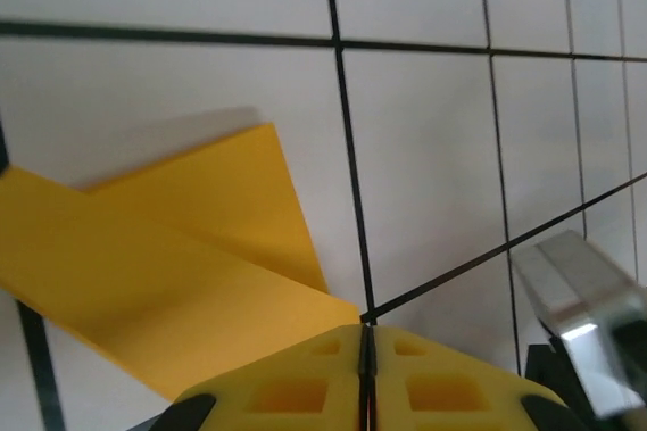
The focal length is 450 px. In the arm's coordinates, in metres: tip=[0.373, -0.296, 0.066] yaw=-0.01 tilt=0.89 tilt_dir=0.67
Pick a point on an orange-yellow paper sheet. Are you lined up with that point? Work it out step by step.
Orange-yellow paper sheet: at (173, 307)
Where the gripper would land if it went straight down: (253, 308)
Offset right in the picture ≈ -0.021 m
Offset up in the picture ≈ 0.003 m
Picture right, in the arm's axes = (cos(yaw), sin(yaw)) = (cos(-0.01), sin(-0.01)) = (1.000, -0.010)
Picture up, in the arm's axes = (-sin(yaw), cos(yaw)) = (0.010, 1.000)
Move = offset right · picture right + offset up · picture up = -0.021 · (1.000, -0.010) + 0.003 · (0.010, 1.000) = (-0.021, 0.003) m
New position = tip + move = (0.373, -0.296) + (-0.021, 0.003) = (0.352, -0.293) m
Length of the move = √((-0.021)² + 0.003²) = 0.021 m
Lined up (within 0.02 m)? 0.021 ≥ 0.02, so no
